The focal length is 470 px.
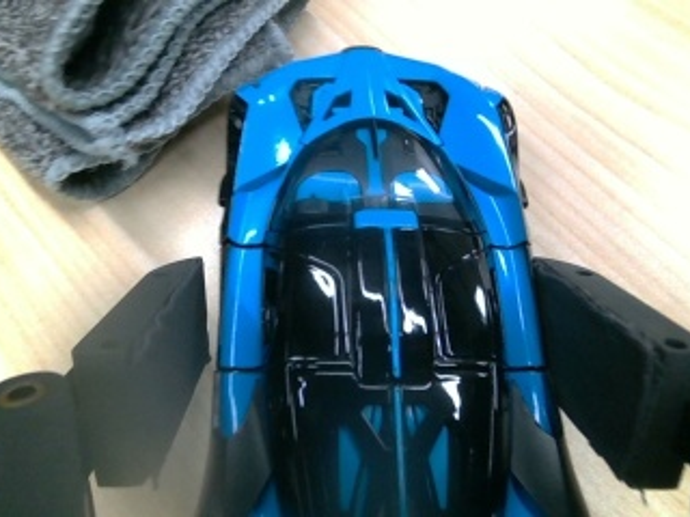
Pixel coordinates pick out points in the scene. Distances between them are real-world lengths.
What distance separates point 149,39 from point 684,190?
0.146 meters

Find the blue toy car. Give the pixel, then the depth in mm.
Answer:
[374, 194], 80 mm

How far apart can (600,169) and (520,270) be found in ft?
0.243

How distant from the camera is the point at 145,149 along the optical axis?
0.118 metres

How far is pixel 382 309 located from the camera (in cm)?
6.8

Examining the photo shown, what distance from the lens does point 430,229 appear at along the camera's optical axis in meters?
0.074

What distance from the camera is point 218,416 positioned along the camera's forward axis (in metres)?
0.068

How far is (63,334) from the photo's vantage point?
4.28 inches

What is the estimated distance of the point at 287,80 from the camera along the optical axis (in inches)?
3.63

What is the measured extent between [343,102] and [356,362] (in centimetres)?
5.1

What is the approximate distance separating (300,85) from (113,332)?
0.190 feet

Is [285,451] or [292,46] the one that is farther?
[292,46]

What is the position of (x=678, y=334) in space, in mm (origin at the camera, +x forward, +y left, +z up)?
(65, -45, -10)

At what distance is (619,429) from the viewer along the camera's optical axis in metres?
0.068

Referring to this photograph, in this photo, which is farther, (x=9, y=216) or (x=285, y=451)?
(x=9, y=216)

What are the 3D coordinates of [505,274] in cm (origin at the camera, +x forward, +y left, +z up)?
(7.9, -2.6, -0.3)

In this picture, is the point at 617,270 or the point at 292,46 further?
the point at 292,46

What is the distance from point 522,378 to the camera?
0.072 metres
